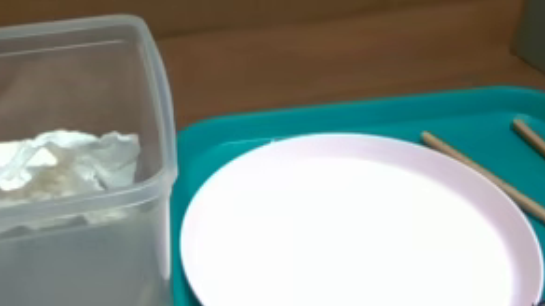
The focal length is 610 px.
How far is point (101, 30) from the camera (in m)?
0.373
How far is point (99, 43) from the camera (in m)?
0.378
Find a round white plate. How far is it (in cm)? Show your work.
Location: (359, 249)
Edges: (183, 263), (542, 263)
Size in pixels = 542 − 183 = 359 px
Real size ≈ 18.3 cm
Distance = focal length × real size / size in pixels = 610 × 18.3 / 359 = 31.1 cm
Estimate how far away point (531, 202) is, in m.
0.363
